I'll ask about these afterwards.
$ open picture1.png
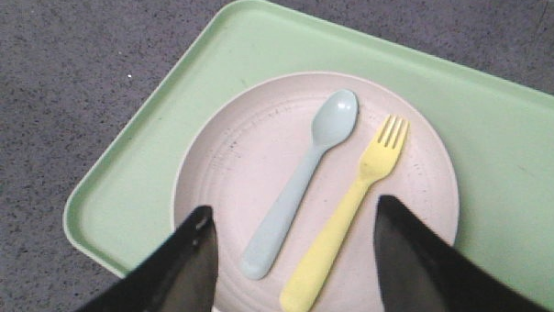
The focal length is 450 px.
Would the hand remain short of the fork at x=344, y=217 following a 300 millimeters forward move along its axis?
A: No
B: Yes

A

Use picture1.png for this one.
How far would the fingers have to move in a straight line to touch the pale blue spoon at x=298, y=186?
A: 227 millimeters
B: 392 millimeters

A

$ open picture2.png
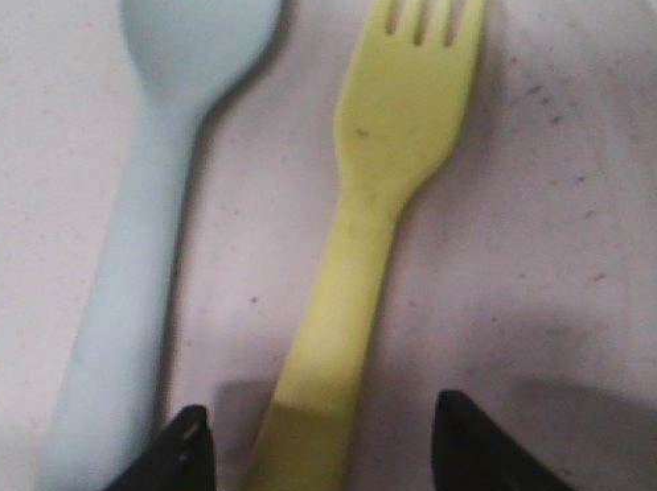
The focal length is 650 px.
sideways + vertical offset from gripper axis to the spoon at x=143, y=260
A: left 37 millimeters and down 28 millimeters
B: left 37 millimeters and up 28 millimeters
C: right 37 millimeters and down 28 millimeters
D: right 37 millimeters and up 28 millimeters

B

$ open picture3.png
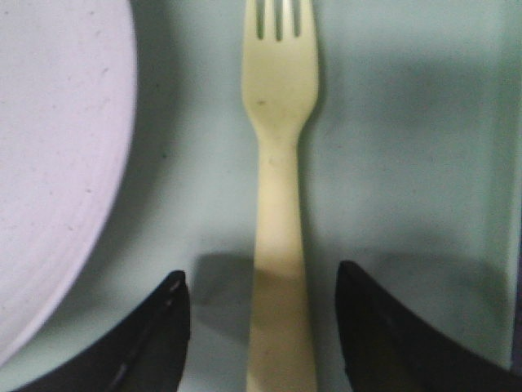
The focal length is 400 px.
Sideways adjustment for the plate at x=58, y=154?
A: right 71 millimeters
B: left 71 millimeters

B

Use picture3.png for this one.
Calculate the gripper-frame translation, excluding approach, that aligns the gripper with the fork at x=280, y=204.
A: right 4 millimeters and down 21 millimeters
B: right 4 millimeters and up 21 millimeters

B

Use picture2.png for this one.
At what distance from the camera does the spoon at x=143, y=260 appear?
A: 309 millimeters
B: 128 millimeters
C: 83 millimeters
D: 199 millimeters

B

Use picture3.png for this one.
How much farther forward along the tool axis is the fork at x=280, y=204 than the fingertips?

18 millimeters.

